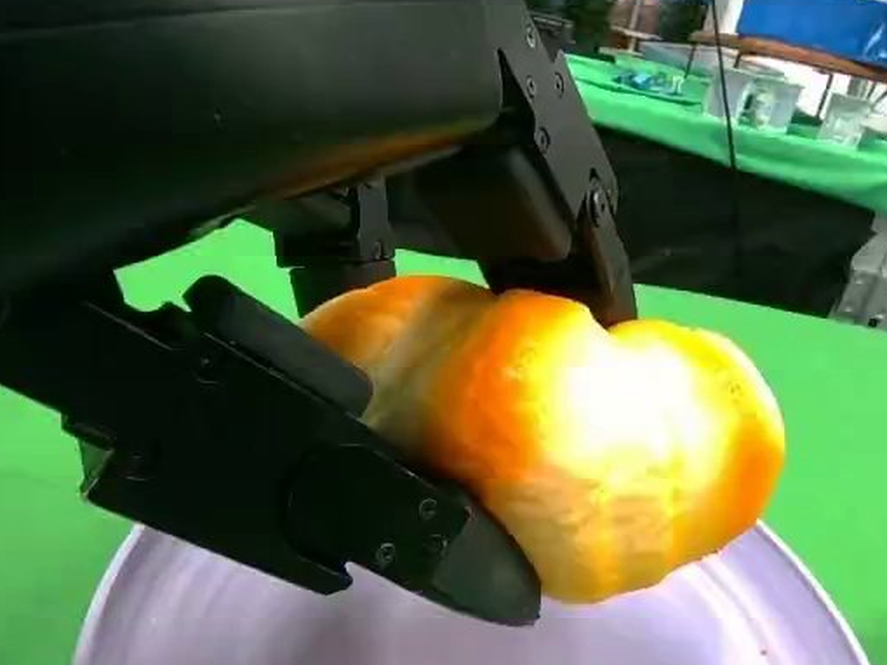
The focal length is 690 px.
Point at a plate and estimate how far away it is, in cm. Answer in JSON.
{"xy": [199, 641], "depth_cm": 17.2}
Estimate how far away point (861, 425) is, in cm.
35.7
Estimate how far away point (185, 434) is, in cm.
8.0
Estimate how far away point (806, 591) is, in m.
0.202
